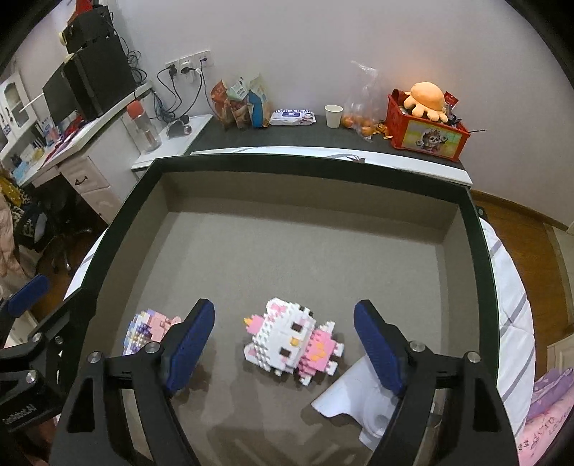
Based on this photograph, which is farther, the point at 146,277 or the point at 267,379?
the point at 146,277

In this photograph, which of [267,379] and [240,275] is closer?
[267,379]

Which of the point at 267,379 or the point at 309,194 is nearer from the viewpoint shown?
the point at 267,379

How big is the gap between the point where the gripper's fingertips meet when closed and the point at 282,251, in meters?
0.06

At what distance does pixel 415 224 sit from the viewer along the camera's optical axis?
0.553 ft

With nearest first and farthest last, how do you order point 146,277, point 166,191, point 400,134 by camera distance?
point 146,277, point 166,191, point 400,134

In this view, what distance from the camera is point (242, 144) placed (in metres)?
0.81

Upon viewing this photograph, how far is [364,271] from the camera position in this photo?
0.530 feet

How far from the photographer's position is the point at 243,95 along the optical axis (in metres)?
0.76

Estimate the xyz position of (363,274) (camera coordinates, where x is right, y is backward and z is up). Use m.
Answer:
(0.062, -0.161, -0.022)

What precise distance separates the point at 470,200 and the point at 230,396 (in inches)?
8.90

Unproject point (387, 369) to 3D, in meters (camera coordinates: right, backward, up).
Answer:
(0.039, -0.067, -0.047)

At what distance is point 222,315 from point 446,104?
3.646 ft

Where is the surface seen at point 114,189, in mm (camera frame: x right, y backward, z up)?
(-732, -736, 246)

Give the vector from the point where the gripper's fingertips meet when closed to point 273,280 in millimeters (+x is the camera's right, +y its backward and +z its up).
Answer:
(-8, -36, 10)

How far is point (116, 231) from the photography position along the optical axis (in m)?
0.15

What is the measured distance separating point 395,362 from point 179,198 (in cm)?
23.1

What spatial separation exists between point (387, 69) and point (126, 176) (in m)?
1.23

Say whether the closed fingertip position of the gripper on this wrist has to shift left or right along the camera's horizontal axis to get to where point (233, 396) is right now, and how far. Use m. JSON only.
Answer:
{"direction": "left", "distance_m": 0.035}

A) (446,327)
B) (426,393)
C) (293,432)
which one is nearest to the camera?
(426,393)

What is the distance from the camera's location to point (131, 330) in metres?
0.13

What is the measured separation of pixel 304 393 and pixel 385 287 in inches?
3.77

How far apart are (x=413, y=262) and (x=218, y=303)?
161 millimetres

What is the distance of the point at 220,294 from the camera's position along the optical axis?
0.16 m

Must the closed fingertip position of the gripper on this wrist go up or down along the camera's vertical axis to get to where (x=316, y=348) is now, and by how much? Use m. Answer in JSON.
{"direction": "down", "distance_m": 0.022}

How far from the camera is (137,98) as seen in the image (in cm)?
72.2

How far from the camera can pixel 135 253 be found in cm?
17.2
